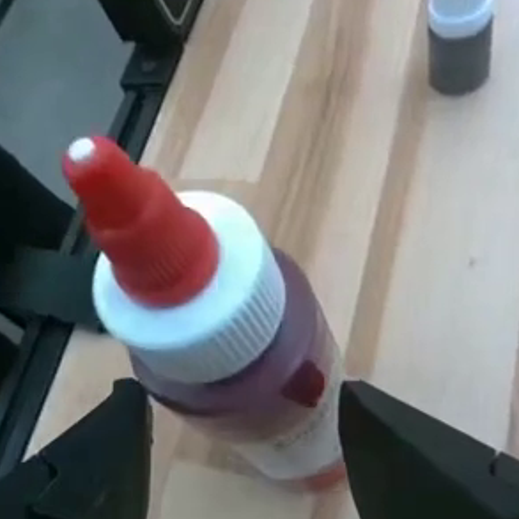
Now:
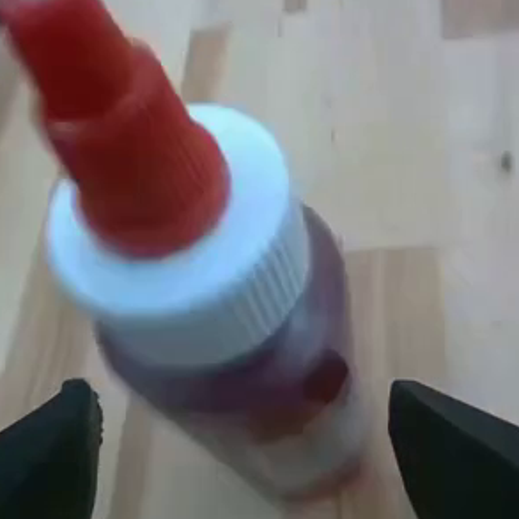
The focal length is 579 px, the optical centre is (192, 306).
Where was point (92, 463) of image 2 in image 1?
on the gripper
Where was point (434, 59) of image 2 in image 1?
out of view
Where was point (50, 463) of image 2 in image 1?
on the gripper
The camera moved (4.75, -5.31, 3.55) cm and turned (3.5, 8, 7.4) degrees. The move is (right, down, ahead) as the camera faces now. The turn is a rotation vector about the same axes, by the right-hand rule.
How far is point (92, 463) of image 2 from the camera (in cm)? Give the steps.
In image 1: it moves with the camera, so can't triangulate
Estimated depth ≈ 9.8 cm
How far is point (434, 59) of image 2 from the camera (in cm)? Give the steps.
In image 1: out of view, so can't triangulate
Estimated depth ≈ 17.8 cm
